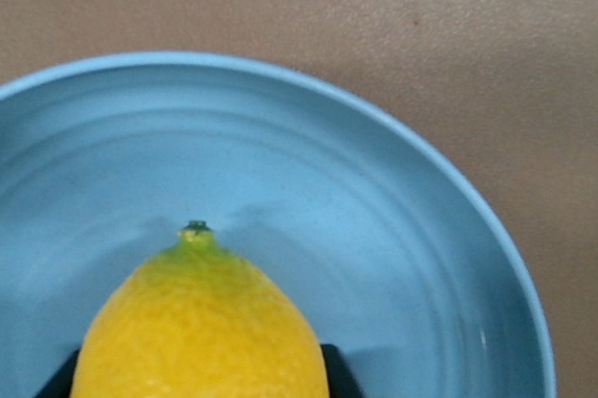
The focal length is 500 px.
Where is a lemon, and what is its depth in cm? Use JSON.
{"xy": [201, 384], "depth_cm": 9.0}
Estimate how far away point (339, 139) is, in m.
0.122
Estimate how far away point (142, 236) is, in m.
0.138
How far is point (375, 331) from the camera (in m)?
0.140
